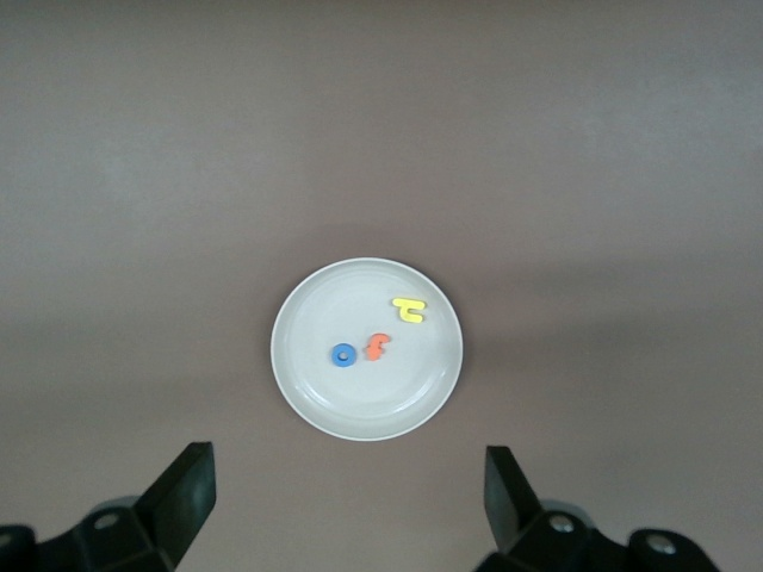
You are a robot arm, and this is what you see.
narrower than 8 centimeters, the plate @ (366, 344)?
No

